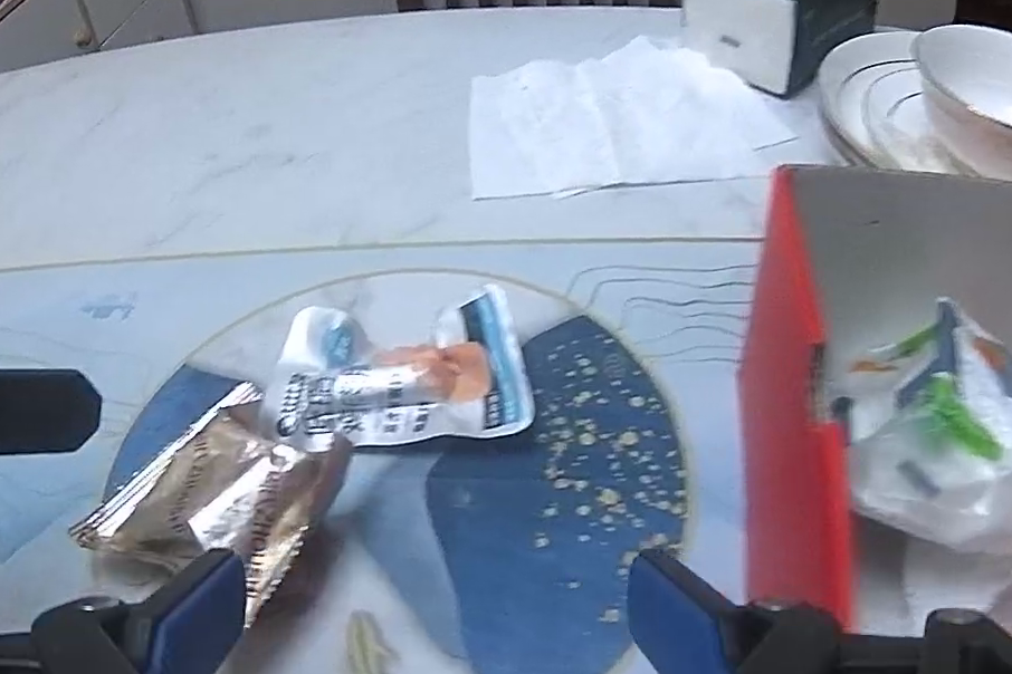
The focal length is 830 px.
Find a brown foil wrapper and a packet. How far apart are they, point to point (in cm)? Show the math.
Brown foil wrapper: at (225, 487), depth: about 28.5 cm
Packet: at (467, 386), depth: about 34.6 cm
Gap in the image plane: about 9.4 cm
Depth gap = 34.6 - 28.5 = 6.1 cm
Distance = sqrt(gap in the image plane^2 + depth gap^2) = sqrt(9.4^2 + 6.1^2) = 11.2 cm
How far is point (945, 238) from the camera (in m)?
0.266
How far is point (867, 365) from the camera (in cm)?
30.7
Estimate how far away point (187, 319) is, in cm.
41.6
